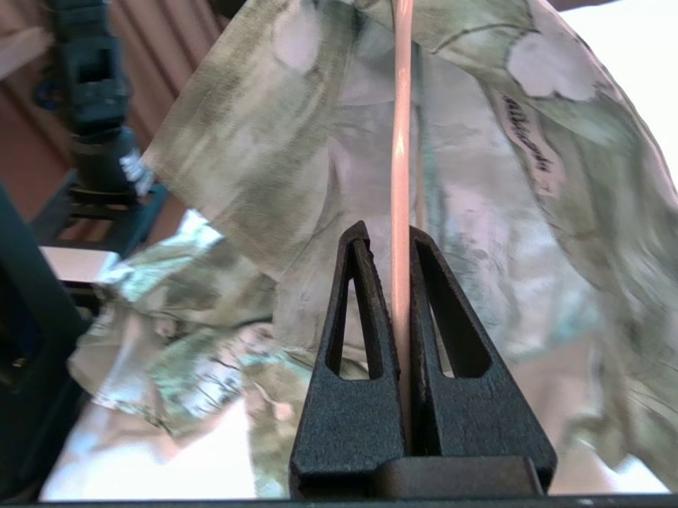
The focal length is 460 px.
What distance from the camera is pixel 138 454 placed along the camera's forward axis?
1.243ft

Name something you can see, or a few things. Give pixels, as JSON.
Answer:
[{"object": "hanger", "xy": [400, 177]}]

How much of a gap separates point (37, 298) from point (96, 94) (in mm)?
284

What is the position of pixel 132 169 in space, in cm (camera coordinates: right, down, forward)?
(-29.6, -12.1, 65.4)

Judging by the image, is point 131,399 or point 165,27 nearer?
point 131,399

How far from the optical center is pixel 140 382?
1.282 feet

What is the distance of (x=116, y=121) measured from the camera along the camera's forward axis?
0.607m

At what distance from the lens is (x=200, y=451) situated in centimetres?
36.8

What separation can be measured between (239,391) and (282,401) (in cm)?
4.5

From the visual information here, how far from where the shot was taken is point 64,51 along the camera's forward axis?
0.517 metres

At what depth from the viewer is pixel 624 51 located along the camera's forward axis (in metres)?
0.618

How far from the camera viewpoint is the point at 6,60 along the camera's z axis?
124.6 centimetres

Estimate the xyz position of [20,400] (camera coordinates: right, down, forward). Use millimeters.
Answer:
(-278, 128, 399)

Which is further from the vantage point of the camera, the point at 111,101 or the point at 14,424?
the point at 111,101

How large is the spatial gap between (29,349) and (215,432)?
20.7cm

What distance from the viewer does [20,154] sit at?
1.647m

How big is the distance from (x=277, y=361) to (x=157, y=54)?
138.1 centimetres

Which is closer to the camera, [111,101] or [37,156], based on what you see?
[111,101]
